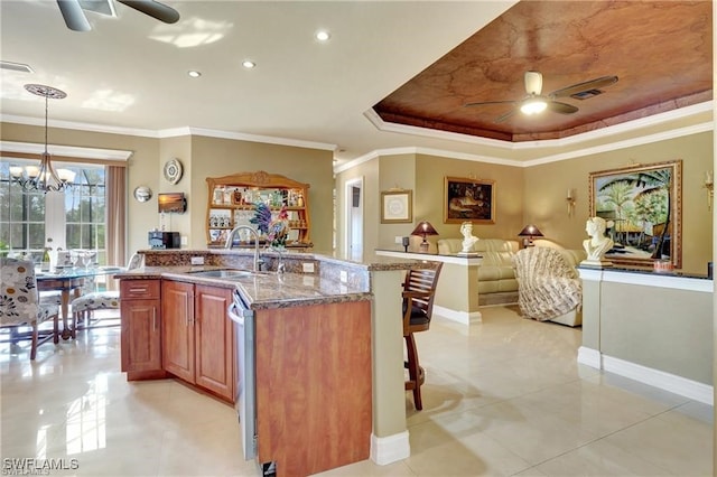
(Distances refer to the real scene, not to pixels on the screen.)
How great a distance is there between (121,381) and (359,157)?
549cm

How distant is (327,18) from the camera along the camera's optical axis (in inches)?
98.0

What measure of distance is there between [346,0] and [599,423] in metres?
3.22

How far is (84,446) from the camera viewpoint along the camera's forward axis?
6.57 feet

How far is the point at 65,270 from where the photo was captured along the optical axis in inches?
156

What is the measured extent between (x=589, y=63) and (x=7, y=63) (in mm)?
5723

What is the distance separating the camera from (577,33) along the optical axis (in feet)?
10.2

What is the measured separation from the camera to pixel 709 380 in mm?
2533

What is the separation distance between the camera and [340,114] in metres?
4.54

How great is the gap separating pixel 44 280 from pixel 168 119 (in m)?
2.45

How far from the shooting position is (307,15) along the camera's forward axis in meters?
2.45

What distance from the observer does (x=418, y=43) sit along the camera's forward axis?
282 cm

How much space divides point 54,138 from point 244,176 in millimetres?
2581

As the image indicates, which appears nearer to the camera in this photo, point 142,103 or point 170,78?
point 170,78

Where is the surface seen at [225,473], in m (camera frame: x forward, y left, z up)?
(1.80, 0.69, -1.22)

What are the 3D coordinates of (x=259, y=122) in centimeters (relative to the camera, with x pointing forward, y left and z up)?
(488, 140, 163)

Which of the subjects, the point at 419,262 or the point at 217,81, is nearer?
the point at 419,262

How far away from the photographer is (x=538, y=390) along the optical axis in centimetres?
271

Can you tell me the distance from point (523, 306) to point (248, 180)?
4.54 m

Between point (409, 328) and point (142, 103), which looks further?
point (142, 103)

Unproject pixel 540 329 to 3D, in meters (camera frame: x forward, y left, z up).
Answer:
(4.40, -2.32, -1.16)

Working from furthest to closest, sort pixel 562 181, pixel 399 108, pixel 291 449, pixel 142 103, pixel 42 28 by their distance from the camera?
pixel 562 181 → pixel 399 108 → pixel 142 103 → pixel 42 28 → pixel 291 449

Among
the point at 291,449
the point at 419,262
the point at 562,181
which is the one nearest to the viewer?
the point at 291,449
